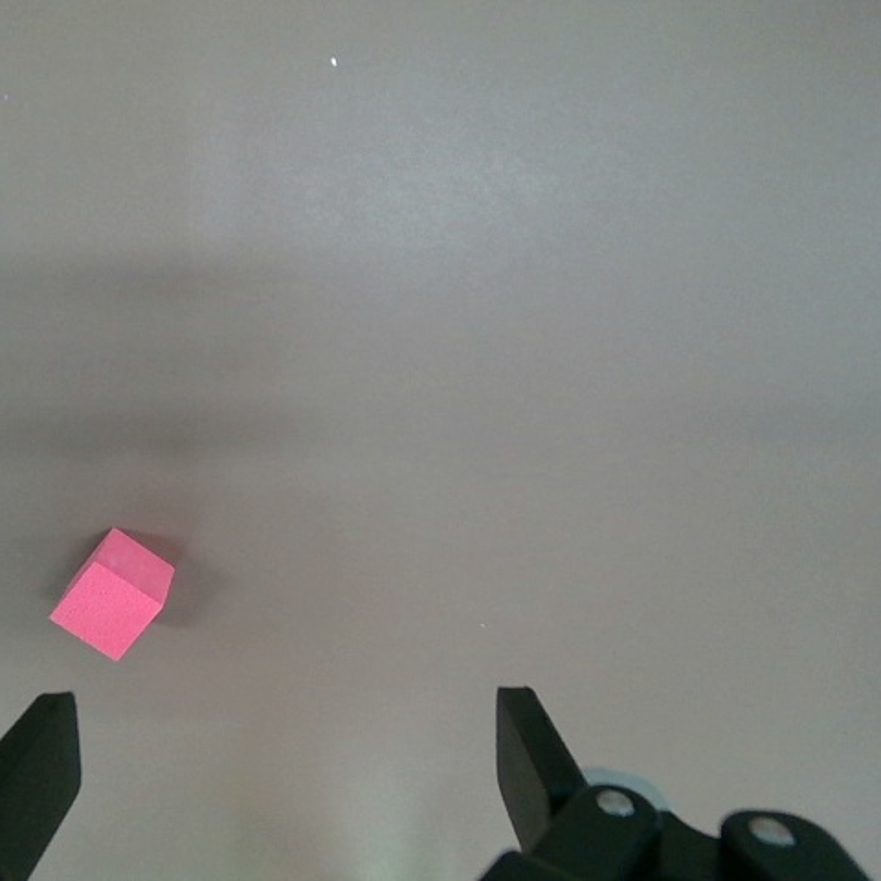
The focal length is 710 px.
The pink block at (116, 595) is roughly 6 centimeters across.
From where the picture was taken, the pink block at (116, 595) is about 51 centimeters away.
